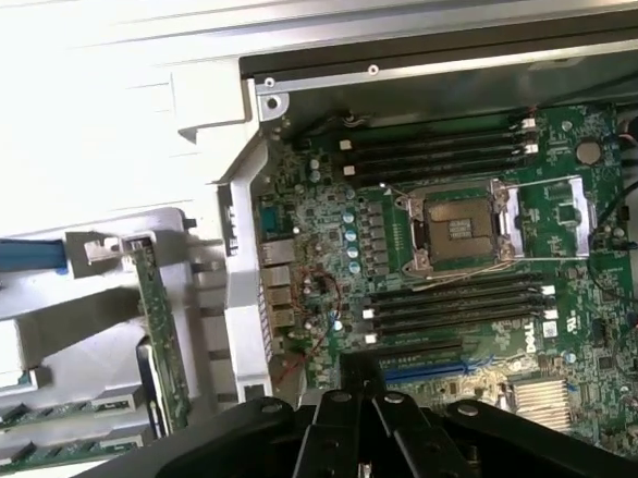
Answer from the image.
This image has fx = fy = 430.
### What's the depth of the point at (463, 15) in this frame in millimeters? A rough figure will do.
~370 millimeters.

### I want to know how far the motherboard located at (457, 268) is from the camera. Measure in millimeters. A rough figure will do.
~357 millimeters.

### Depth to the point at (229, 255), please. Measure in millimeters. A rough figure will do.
~224 millimeters.

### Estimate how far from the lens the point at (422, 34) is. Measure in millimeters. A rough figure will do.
~205 millimeters.

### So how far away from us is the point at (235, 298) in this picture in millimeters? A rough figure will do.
~212 millimeters.

